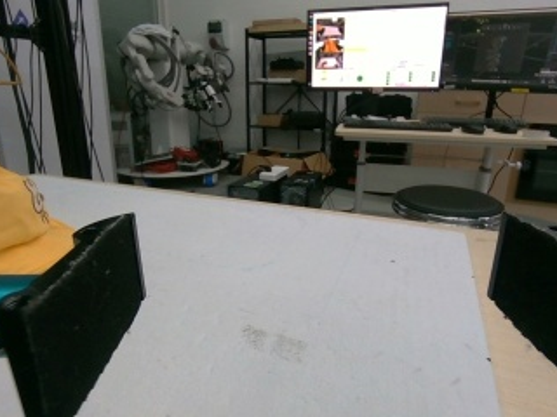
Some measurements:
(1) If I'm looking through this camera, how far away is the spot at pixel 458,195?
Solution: ~1.14 m.
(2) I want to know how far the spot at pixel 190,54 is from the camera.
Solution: ~3.33 m.
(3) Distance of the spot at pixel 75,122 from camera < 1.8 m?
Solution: Yes.
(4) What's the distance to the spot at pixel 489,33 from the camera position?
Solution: ~1.60 m.
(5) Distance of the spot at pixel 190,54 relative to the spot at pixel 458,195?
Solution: ~2.89 m.
